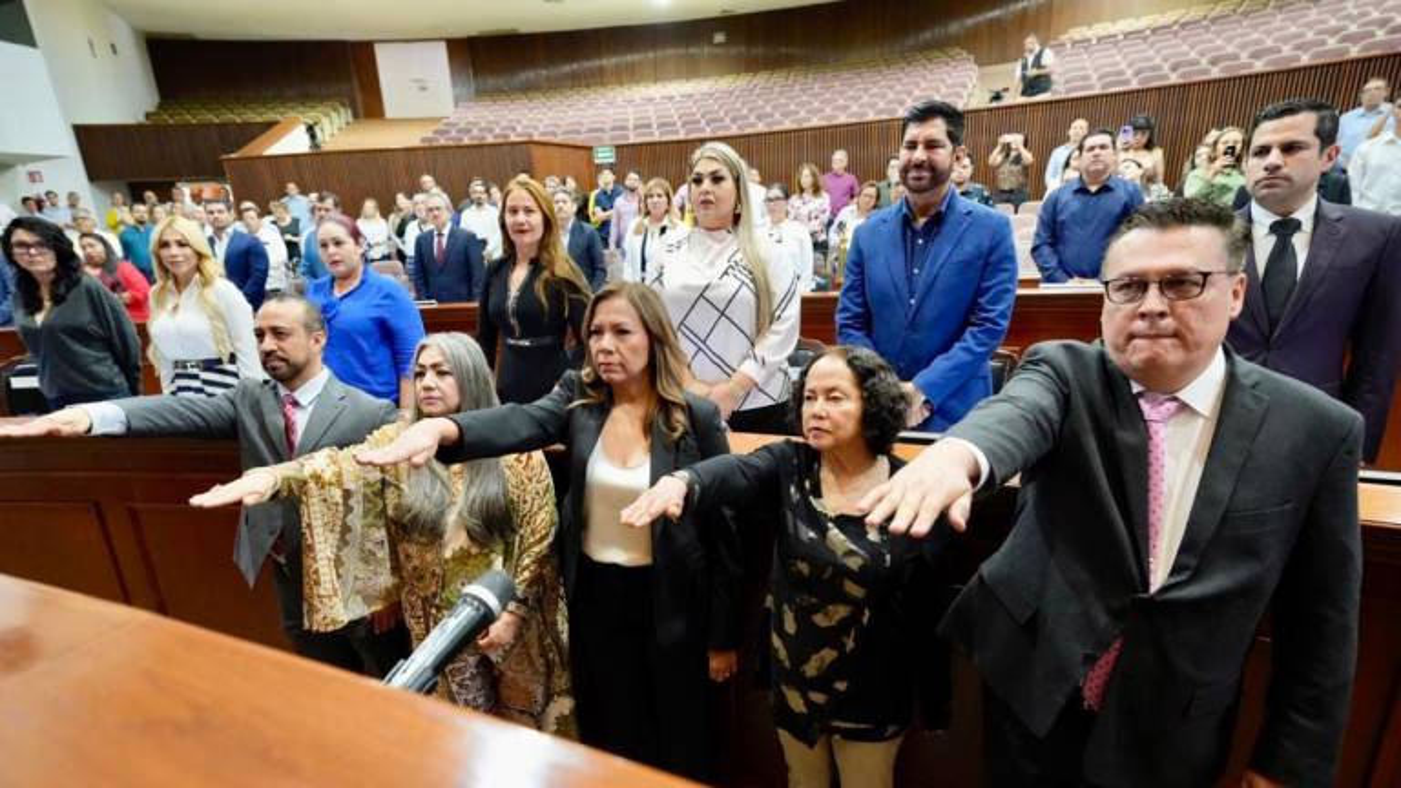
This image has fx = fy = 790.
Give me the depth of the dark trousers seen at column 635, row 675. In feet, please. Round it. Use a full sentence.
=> The distance from the camera to the dark trousers seen at column 635, row 675 is 6 feet.
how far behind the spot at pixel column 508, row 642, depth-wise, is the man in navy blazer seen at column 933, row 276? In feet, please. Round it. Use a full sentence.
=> Along the optical axis, the man in navy blazer seen at column 933, row 276 lies beyond the spot at pixel column 508, row 642 by 1 foot.
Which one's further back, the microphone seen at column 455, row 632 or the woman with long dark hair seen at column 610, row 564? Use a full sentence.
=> Of the microphone seen at column 455, row 632 and the woman with long dark hair seen at column 610, row 564, the one sitting further away is the woman with long dark hair.
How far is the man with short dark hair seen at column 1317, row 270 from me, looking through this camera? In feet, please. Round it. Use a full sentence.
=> The camera is separated from the man with short dark hair seen at column 1317, row 270 by 6 feet.
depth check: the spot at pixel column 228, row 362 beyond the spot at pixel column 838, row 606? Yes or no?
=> Yes
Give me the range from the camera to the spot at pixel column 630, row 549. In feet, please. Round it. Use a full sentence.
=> The spot at pixel column 630, row 549 sits 5 feet from the camera.
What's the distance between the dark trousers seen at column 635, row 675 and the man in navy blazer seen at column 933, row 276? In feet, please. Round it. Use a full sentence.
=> Going straight from the dark trousers seen at column 635, row 675 to the man in navy blazer seen at column 933, row 276 covers 4 feet.
